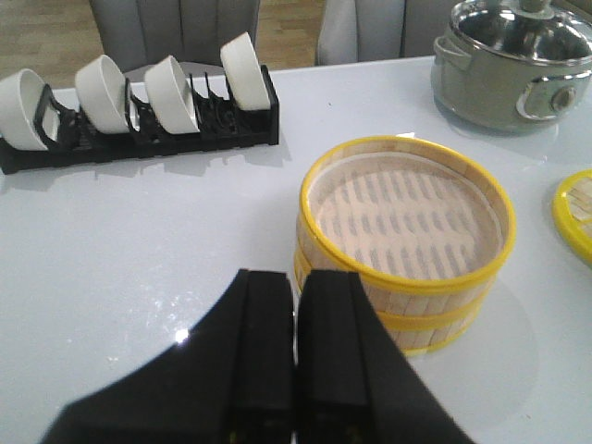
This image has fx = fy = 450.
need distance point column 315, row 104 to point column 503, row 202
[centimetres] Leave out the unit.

42.4

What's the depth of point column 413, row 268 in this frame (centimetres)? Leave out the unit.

44.7

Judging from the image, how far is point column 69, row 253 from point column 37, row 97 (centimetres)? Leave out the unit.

25.2

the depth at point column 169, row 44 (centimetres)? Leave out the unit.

145.5

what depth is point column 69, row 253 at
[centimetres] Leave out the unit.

56.1

